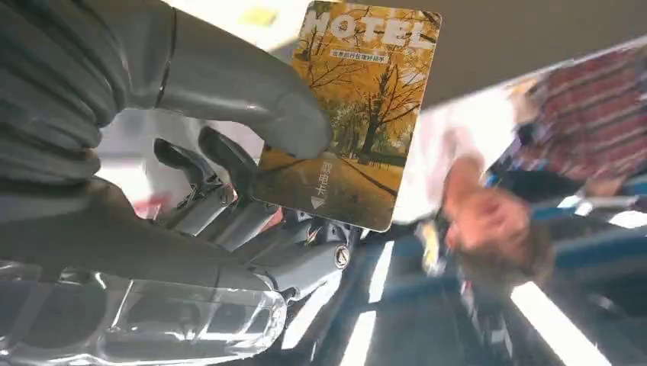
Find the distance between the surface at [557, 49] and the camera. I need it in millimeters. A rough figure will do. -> 199 mm
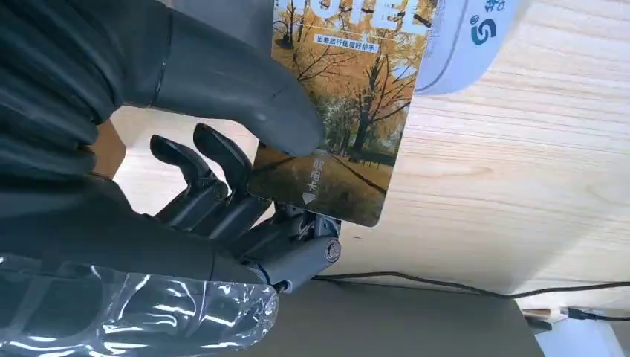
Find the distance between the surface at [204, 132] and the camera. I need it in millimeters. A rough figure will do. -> 151 mm
